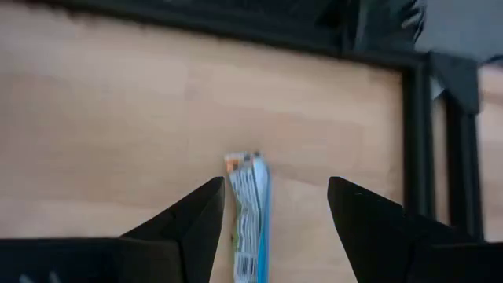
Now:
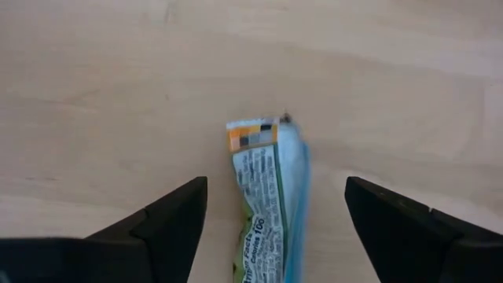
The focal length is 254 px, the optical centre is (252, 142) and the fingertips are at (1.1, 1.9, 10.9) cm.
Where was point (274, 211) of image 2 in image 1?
[254, 202]
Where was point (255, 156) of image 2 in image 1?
[242, 174]
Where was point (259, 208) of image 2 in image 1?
[245, 202]
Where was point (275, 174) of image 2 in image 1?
[253, 183]
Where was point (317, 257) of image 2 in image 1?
[277, 229]
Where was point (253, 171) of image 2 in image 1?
[241, 182]
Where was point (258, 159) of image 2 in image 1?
[243, 175]
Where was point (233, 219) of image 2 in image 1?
[230, 209]
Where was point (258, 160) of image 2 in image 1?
[243, 176]
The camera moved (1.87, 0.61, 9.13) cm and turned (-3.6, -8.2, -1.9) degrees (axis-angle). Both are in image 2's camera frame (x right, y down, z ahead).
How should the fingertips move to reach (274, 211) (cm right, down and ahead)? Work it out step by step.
Match in image 1: (254, 202)
Lens distortion: small, but the parallax is too slight for a reliable depth
Depth by eye ≈ 10.4 cm
Right of the camera = (x - centre x) · depth / focal length = (274 - 252) · 10.4 / 254 = 0.9 cm
Down from the camera = (y - centre y) · depth / focal length = (211 - 142) · 10.4 / 254 = 2.8 cm
From the fingertips = (right, down, depth) - fingertips = (0.9, 2.8, 10.4) - (1.1, 1.9, 10.9) = (-0.2, 0.9, -0.5) cm
Between the fingers? yes
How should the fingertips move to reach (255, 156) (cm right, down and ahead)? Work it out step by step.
Match in image 1: (242, 174)
Lens distortion: small
Corrected for the turn = (242, 174) rotated by (3.6, 8.2, 1.9) degrees = (278, 158)
Disparity in x = 278 - 255 = 23 px
Pixels from centre = 278 - 252 = 26 px
Depth = (focal length · move right - pixels from centre · move ahead) / disparity = (254 · 1.87 - 26 · 9.13) / 23 = (474.98 - 237.38) / 23 = 237.6 / 23 = 10.3 cm
Right of the camera = (x - centre x) · depth / focal length = (255 - 252) · 10.3 / 254 = 0.1 cm
Down from the camera = (y - centre y) · depth / focal length = (156 - 142) · 10.3 / 254 = 0.6 cm
From the fingertips = (right, down, depth) - fingertips = (0.1, 0.6, 10.3) - (1.1, 1.9, 10.9) = (-1.0, -1.3, -0.6) cm
Between the fingers? maybe
